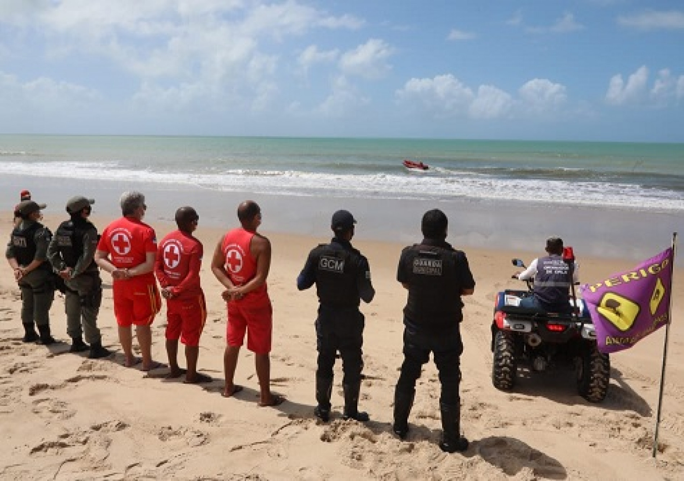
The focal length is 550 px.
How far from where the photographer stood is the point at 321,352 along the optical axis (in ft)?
14.0

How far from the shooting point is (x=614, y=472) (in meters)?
3.82

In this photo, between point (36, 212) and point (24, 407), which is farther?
point (36, 212)

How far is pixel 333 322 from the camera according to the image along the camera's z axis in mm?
4094

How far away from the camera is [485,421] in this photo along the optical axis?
4547 millimetres

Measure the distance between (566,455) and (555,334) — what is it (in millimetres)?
1257

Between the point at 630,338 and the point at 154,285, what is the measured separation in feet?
13.3

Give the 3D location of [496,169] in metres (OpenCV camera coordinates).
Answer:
(10.64, -4.89, 37.88)

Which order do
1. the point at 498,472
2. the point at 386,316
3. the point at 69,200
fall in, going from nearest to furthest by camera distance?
the point at 498,472
the point at 69,200
the point at 386,316

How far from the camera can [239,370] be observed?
5484mm

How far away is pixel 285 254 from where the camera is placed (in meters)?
11.4

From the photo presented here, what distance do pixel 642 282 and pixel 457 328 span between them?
4.42 feet

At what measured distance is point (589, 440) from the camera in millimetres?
4293

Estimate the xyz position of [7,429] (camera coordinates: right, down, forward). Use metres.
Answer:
(-2.48, 1.40, 4.07)

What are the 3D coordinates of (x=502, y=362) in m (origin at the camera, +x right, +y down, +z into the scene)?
(1.52, 1.15, 5.19)

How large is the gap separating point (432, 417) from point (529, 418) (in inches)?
33.3

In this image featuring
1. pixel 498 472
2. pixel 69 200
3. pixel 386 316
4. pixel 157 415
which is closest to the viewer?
pixel 498 472

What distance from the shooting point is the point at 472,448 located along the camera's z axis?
13.3ft

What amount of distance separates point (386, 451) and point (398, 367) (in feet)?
6.31

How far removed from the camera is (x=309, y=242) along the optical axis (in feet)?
40.6

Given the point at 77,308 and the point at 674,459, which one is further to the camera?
the point at 77,308

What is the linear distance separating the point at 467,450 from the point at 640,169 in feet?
134
